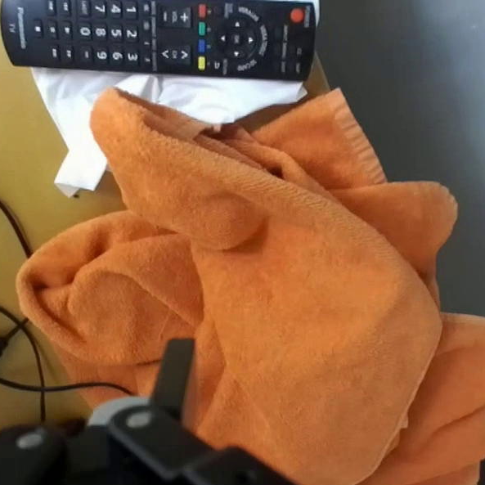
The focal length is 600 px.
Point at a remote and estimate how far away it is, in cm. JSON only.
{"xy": [181, 38], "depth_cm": 40.5}
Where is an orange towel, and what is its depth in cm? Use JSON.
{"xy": [264, 254], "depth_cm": 39.8}
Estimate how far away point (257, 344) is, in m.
0.42
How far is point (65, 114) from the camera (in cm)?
44.1
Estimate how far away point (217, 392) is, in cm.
44.8
